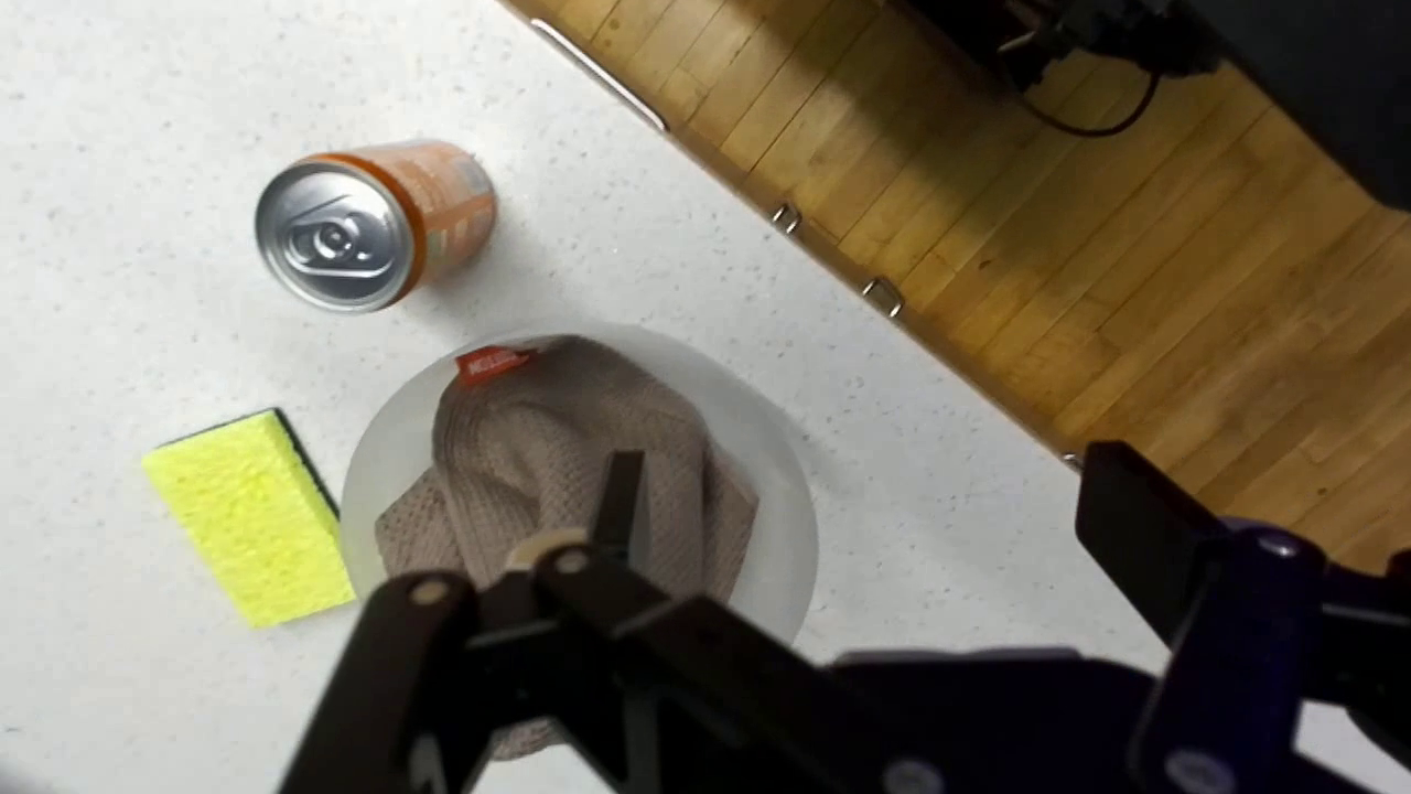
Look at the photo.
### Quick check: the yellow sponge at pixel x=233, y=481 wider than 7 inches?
Nope.

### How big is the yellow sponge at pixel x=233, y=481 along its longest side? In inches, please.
4.3 inches.

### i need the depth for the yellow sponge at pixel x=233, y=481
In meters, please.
0.409 meters.

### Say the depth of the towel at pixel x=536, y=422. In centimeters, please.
33.6 centimeters.

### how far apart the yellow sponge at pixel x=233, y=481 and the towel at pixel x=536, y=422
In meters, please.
0.186 meters.

